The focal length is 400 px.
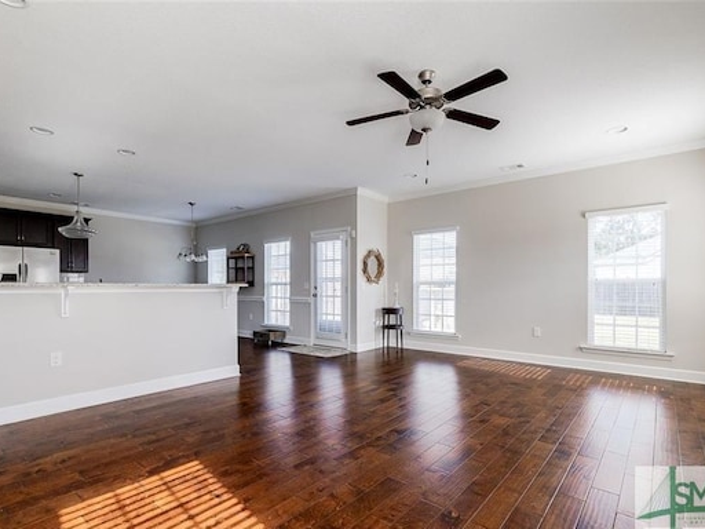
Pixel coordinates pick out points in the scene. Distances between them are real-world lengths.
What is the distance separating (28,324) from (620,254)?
630 centimetres

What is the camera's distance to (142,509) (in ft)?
6.48

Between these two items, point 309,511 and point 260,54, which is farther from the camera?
point 260,54

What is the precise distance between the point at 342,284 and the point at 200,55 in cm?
452

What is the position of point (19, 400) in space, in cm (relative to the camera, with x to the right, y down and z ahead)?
(-277, 113, 328)

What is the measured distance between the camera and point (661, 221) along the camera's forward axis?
471cm

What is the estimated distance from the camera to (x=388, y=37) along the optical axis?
8.23ft

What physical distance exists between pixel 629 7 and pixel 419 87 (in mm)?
1341

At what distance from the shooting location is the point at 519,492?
2.17 meters

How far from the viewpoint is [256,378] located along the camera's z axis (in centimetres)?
472

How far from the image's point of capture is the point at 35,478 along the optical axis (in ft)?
7.49

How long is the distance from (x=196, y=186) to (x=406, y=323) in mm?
4106

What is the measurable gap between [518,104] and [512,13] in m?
1.27

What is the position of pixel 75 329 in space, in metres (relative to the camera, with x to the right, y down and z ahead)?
(-2.54, 0.60, 3.61)

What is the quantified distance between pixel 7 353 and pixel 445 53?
4100mm

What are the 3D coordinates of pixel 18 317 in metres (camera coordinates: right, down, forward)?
(-2.81, 0.44, 3.31)

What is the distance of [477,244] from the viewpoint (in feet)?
20.1

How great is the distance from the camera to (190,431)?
3020 millimetres

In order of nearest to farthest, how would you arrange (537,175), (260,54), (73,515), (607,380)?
1. (73,515)
2. (260,54)
3. (607,380)
4. (537,175)

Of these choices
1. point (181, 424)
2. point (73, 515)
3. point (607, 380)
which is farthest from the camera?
point (607, 380)

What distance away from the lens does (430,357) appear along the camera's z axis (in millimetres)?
5983

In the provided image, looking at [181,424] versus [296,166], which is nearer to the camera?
[181,424]

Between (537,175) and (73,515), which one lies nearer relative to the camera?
(73,515)
